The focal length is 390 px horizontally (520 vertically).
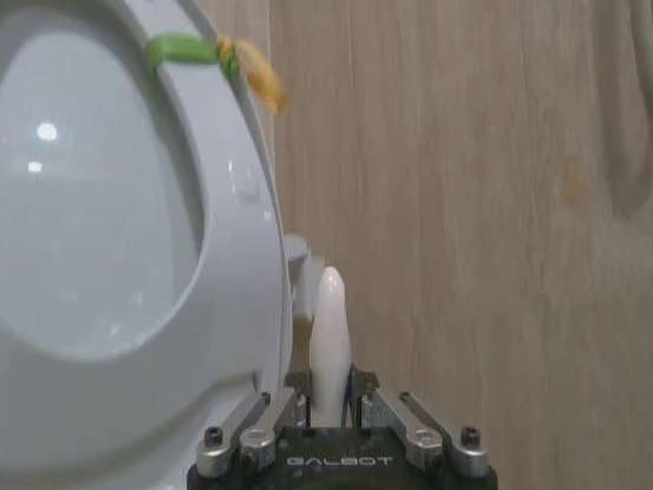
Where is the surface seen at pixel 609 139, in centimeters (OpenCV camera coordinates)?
(33.9, -9.4, 47.0)

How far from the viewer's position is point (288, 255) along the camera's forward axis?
74.7 centimetres

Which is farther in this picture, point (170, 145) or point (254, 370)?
point (170, 145)

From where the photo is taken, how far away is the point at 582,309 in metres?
0.482

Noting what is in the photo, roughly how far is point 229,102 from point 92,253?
199 millimetres

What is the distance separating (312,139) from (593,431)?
62.3cm

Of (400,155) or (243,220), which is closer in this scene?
(243,220)

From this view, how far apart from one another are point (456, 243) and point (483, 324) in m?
0.100

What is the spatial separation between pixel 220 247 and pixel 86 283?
12.8cm

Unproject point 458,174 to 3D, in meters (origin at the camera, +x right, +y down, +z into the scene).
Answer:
(0.204, -0.082, 0.606)

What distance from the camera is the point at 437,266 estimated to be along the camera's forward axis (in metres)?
0.626

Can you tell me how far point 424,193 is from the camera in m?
0.648

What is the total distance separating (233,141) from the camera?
0.437 m

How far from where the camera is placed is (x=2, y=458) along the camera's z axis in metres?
0.248

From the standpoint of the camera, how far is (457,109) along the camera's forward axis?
2.006 feet

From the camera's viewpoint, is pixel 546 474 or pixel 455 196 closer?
pixel 546 474

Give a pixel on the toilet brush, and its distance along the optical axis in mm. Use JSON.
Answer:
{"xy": [330, 334], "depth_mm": 196}

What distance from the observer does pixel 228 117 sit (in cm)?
44.8
